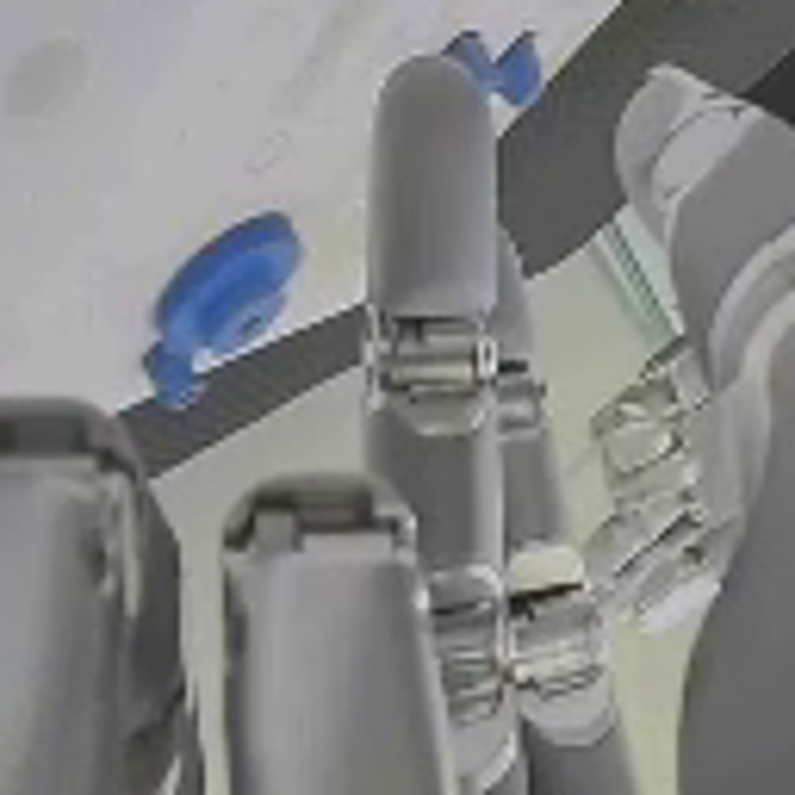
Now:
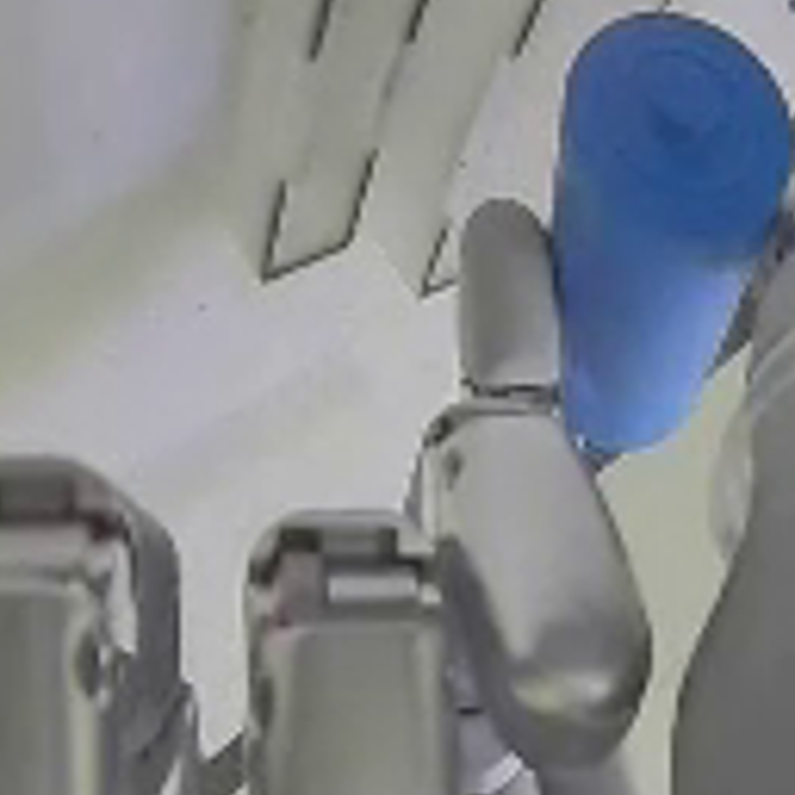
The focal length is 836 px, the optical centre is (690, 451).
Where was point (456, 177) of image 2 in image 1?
out of view
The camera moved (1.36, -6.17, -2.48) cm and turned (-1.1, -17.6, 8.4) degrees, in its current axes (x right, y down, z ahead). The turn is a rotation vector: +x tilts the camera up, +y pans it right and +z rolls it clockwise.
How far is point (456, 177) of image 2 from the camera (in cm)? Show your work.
Match in image 1: out of view, so can't triangulate
Estimated depth ≈ 14.5 cm
